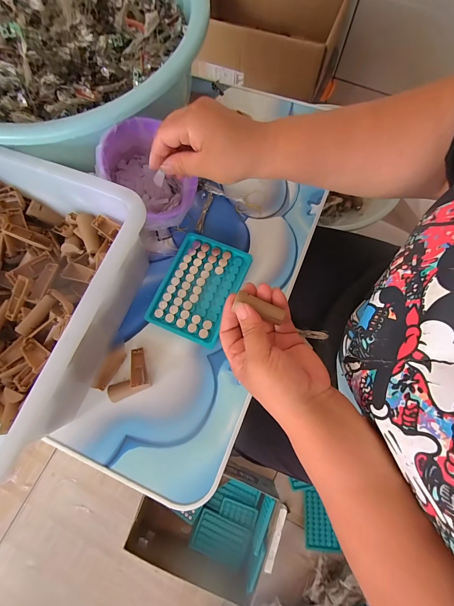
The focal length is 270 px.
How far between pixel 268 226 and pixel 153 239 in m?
0.164

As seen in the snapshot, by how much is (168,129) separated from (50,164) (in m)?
0.136

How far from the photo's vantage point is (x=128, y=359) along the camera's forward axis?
0.339 metres

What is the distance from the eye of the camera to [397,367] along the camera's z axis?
216 mm

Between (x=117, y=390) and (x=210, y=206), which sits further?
(x=210, y=206)

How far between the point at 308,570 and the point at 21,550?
0.778m

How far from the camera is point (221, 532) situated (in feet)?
2.326

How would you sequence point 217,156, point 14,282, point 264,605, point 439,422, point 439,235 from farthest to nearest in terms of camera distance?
point 264,605 > point 14,282 > point 217,156 > point 439,235 > point 439,422

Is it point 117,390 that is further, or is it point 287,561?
point 287,561

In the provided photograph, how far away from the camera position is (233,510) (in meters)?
0.728

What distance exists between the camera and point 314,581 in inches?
26.80

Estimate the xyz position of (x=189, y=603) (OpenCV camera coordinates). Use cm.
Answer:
(-10.2, 81.2, 72.6)

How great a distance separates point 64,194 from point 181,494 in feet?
1.199

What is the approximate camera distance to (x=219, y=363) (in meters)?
0.335

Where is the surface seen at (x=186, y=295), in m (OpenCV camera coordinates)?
(-0.053, -0.010, 0.349)

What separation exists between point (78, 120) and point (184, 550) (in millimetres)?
892

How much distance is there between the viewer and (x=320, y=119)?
26.7 cm

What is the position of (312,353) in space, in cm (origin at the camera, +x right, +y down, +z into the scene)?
(8.4, 4.9, 26.5)

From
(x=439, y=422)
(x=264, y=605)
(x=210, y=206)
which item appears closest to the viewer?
(x=439, y=422)

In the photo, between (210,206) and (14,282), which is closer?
(14,282)

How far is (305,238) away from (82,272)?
11.39 inches

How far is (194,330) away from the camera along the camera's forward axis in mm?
332

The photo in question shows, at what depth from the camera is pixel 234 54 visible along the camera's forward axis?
745 millimetres
